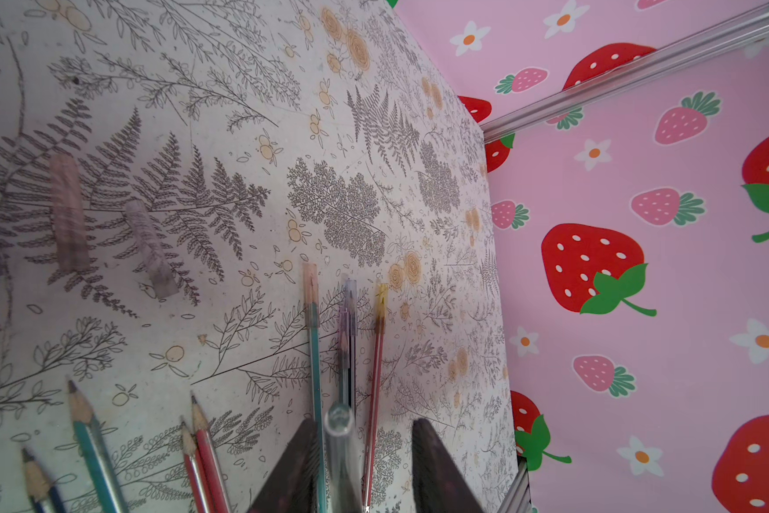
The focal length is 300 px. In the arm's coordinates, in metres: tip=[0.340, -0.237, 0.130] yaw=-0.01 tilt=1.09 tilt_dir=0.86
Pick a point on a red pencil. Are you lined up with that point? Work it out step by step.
Red pencil: at (199, 421)
Where the gripper would land if lowered straight down: (211, 397)
Error right in the image ≈ -0.006 m
Error up in the image ≈ -0.011 m
Image right, in the arm's axes = (cos(yaw), sin(yaw)) = (cos(-0.01), sin(-0.01)) = (1.000, -0.010)
Image up, in the arm's axes = (-sin(yaw), cos(yaw)) = (0.010, 1.000)
Move = error right × image right + error up × image up = -0.006 × (1.000, -0.010) + (-0.011) × (0.010, 1.000) = (-0.006, -0.011) m
Target = tip + move = (0.340, -0.237) + (-0.006, -0.011) = (0.334, -0.248) m
Length of the move = √((-0.006)² + (-0.011)²) = 0.013 m
Lined up (within 0.02 m)? 0.013 < 0.02, so yes
